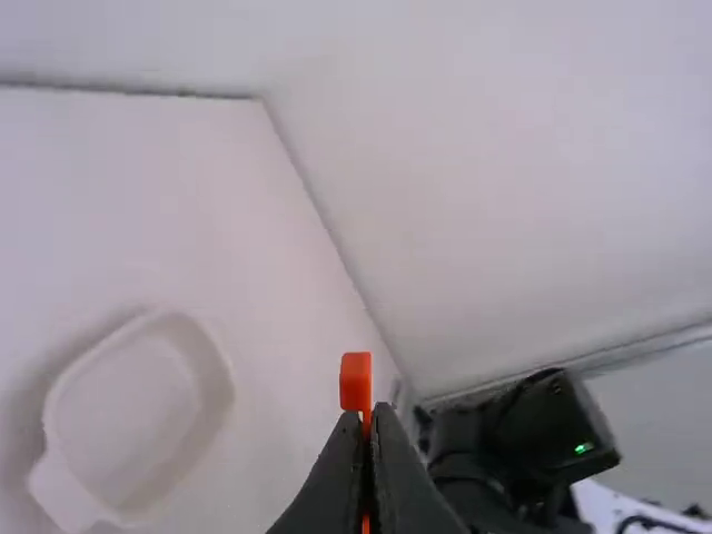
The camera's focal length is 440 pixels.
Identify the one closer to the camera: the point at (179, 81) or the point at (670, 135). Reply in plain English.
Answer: The point at (179, 81) sits closer.
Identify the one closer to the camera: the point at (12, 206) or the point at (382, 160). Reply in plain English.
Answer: The point at (12, 206) sits closer.
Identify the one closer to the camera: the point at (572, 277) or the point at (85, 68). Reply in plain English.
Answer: The point at (85, 68) sits closer.
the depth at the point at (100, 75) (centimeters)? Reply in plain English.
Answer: 50.3 centimeters, roughly.
